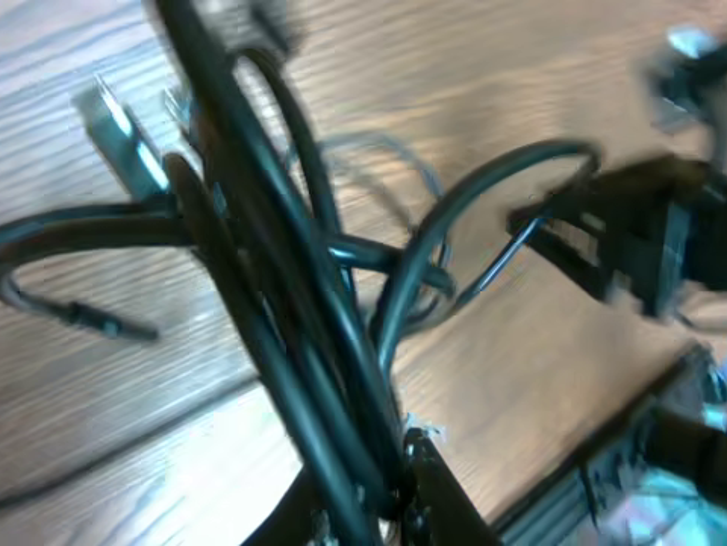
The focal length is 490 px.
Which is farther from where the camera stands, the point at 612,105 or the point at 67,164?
the point at 612,105

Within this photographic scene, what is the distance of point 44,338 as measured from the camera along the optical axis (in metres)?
0.277

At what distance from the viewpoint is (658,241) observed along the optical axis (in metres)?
0.233

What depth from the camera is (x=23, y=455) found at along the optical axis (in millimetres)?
276

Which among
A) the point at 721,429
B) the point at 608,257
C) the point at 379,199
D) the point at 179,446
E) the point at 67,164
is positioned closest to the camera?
the point at 608,257

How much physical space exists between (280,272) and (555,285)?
440mm

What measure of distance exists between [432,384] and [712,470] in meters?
0.251

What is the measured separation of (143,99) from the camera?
0.962 feet

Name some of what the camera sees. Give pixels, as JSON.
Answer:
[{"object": "silver plug", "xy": [115, 123]}]

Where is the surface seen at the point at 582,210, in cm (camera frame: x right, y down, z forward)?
(12.0, -3.5, 26.5)

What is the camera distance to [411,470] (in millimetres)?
73

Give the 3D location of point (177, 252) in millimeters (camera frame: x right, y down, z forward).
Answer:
(-113, -13, 306)

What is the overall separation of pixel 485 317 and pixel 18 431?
33.5cm

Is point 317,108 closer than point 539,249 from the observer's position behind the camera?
No

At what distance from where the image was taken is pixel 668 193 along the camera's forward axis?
0.234m

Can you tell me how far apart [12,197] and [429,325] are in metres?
0.284

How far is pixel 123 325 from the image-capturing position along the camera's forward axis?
295mm

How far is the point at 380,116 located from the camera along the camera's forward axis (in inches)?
14.41
